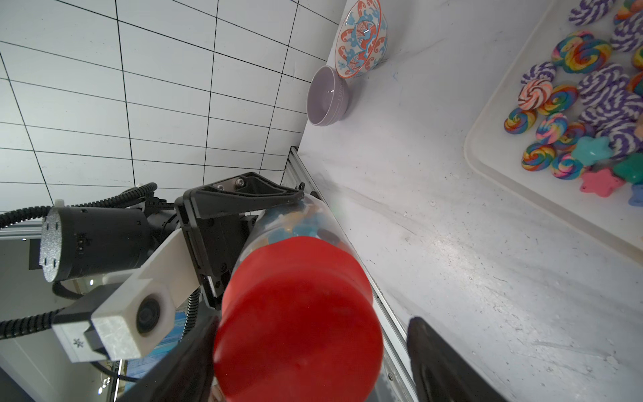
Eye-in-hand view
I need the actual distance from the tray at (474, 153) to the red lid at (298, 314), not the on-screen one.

30.7 cm

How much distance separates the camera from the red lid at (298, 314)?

7.5 cm

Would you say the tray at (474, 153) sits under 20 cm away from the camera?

no

